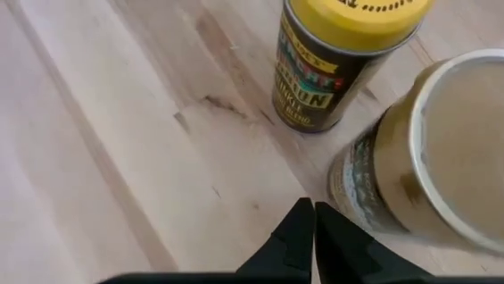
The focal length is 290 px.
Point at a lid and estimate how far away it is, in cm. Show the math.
Location: (491, 129)
Edge pixels: (490, 49), (490, 249)
Size in the image = 249 − 49 = 200 px
True size ≈ 5.5 cm
Distance = focal length × true size / size in the image = 290 × 5.5 / 200 = 8.0 cm
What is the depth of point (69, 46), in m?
0.187
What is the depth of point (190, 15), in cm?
19.9
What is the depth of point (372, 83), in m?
0.201
